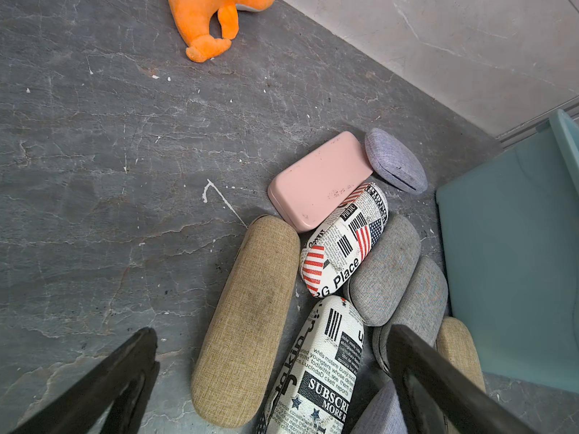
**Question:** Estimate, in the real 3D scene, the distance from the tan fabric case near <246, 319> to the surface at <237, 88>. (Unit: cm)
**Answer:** 26.7 cm

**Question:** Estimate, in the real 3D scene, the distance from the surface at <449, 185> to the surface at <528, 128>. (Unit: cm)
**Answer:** 48.8 cm

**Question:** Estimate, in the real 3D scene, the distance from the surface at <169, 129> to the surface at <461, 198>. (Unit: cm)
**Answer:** 43.6 cm

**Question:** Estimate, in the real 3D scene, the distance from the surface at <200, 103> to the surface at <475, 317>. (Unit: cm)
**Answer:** 43.7 cm

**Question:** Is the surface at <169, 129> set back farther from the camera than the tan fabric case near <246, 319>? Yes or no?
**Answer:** Yes

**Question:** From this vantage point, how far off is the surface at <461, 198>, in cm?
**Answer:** 40.7 cm

